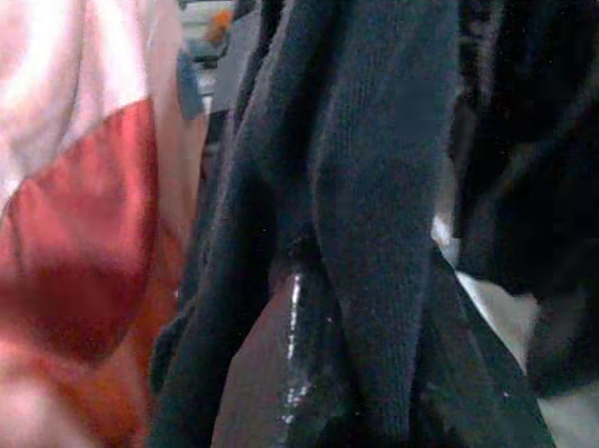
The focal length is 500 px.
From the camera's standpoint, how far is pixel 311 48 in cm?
7.3

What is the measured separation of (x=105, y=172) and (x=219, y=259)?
0.216 meters

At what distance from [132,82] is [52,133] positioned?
0.064 meters

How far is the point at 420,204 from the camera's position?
0.204ft

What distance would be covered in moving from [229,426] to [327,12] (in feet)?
0.187

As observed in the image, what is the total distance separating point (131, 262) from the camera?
311 mm

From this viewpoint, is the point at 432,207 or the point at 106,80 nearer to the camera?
the point at 432,207

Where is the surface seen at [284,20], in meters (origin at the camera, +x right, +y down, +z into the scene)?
(-0.002, -0.032, 0.079)

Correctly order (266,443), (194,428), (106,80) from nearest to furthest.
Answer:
(266,443), (194,428), (106,80)

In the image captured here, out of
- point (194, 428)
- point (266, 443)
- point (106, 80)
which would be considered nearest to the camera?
point (266, 443)

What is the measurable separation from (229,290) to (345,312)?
41 mm

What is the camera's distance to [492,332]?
0.066 metres

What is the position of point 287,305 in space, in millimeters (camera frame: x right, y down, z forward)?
(-1, 10, 63)

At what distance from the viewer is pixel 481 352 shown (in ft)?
0.209

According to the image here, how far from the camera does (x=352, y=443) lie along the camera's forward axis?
0.061 metres

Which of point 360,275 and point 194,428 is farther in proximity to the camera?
point 194,428

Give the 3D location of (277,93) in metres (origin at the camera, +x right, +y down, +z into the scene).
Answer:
(-0.003, -0.021, 0.078)

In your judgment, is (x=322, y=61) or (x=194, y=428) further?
(x=194, y=428)

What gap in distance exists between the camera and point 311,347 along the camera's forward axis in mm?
58

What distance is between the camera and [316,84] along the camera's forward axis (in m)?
0.075

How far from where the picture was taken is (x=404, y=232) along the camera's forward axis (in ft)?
0.202

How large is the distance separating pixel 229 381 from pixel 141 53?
0.911ft

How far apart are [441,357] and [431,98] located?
0.033 metres
